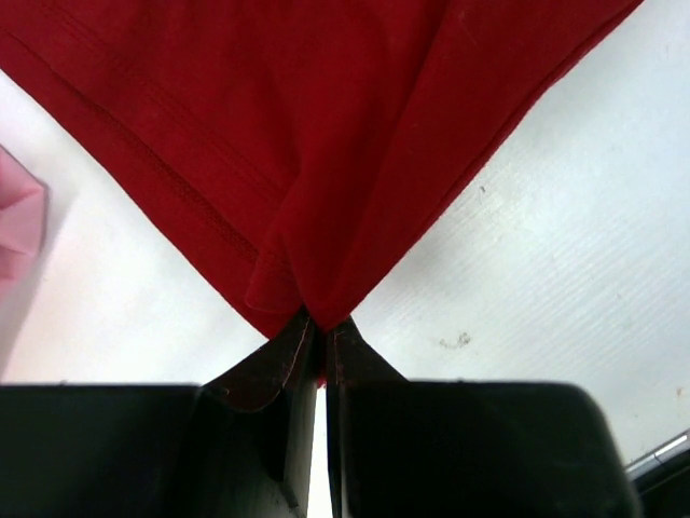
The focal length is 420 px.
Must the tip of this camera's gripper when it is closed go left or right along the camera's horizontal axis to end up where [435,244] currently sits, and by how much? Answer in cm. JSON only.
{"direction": "right", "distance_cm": 5.4}

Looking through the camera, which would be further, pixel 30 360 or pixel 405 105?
pixel 30 360

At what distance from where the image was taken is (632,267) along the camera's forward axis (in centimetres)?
21.3

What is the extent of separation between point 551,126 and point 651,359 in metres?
0.143

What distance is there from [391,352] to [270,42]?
169 mm

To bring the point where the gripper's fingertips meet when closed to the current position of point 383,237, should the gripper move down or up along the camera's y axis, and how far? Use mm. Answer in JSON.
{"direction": "up", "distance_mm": 27}

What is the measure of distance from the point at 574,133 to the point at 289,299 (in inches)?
5.93

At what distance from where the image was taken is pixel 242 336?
9.81 inches

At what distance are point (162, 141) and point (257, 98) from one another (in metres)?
0.047

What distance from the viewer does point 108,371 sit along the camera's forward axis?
26.8cm

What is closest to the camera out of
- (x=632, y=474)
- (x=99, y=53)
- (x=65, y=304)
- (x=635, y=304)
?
(x=632, y=474)

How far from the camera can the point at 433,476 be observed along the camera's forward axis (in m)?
0.035

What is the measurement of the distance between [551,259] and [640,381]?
0.095 metres

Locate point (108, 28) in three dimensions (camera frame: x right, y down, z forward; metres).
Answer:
(-0.096, -0.098, 0.173)

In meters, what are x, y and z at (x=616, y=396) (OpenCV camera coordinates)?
(0.023, 0.011, 0.035)

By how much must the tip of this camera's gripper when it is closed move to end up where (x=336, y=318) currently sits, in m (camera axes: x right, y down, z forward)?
(0.004, -0.001, -0.021)

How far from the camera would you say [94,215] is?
9.07 inches

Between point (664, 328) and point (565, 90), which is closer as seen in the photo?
point (565, 90)

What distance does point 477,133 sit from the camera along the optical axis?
0.151 metres

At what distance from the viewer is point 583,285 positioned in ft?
0.718

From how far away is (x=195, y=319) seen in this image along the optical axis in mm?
248

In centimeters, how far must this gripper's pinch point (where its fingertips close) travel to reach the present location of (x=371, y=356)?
5.4

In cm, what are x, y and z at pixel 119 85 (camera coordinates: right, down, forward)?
(-9.5, -7.7, 17.8)

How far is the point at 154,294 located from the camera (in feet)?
0.802

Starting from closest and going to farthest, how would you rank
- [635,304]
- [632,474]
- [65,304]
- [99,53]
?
[632,474] < [99,53] < [635,304] < [65,304]

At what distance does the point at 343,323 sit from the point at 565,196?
5.65 inches
